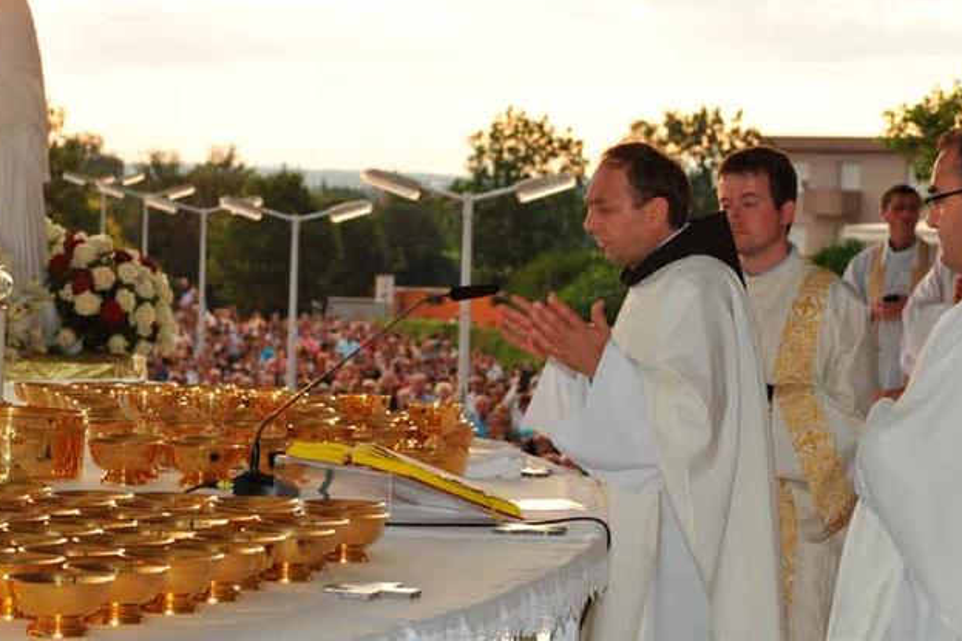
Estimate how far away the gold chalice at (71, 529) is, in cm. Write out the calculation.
Edge pixels: (47, 528), (102, 528)
Real span ≈ 8.8 cm
Span in pixels = 102 - 47 = 55 px
Focal length ≈ 2080 px
Depth = focal length * real span / span in pixels = 2080 * 8.8 / 55 = 332.8 cm
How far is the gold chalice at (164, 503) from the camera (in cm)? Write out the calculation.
Edge pixels: (119, 502), (210, 502)
Real span ≈ 16.2 cm
Span in pixels = 210 - 119 = 91 px
Depth = focal length * real span / span in pixels = 2080 * 16.2 / 91 = 370.3 cm
